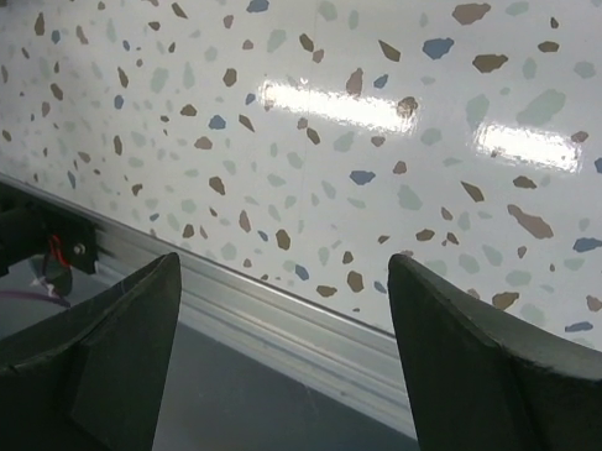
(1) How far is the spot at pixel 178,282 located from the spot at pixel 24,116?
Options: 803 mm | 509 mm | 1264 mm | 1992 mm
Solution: 509 mm
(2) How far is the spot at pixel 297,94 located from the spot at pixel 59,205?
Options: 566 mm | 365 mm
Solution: 365 mm
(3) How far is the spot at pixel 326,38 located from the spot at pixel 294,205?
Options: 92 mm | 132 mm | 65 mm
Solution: 132 mm
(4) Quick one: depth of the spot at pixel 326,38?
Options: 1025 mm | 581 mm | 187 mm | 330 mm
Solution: 330 mm
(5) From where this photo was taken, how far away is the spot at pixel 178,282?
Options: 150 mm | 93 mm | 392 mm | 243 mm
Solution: 150 mm
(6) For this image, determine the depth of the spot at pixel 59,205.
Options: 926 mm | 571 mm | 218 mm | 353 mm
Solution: 571 mm
